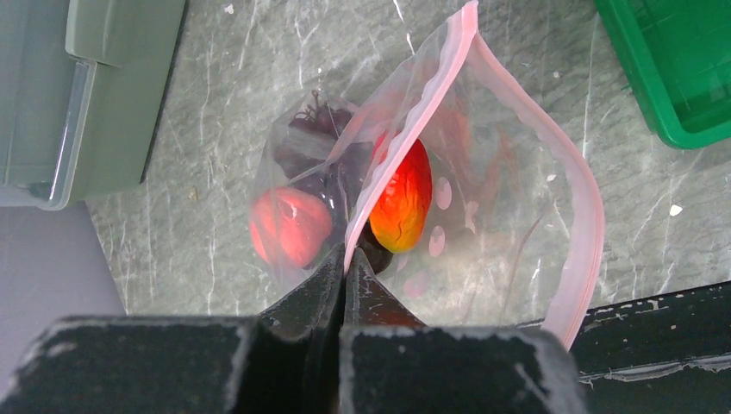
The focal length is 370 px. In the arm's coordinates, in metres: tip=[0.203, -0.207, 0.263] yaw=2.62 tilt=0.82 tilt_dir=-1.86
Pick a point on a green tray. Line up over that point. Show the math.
Green tray: pixel (668, 34)
Spot straight below the gripper: (404, 214)
Offset right in the picture ≈ 0.212 m
Offset up in the picture ≈ 0.152 m
Picture right, in the arm's axes = (cos(yaw), sin(yaw)) = (cos(2.62), sin(2.62)) = (-0.867, 0.498)
Picture up, in the arm's axes = (-sin(yaw), cos(yaw)) = (-0.498, -0.867)
Move = offset right × picture right + offset up × picture up = 0.212 × (-0.867, 0.498) + 0.152 × (-0.498, -0.867) = (-0.260, -0.026) m
Target = tip + move = (0.203, -0.207) + (-0.260, -0.026) = (-0.057, -0.233) m
Distance to move = √((-0.260)² + (-0.026)²) = 0.261 m
Already lined up (within 0.02 m)? 0.261 ≥ 0.02, so no
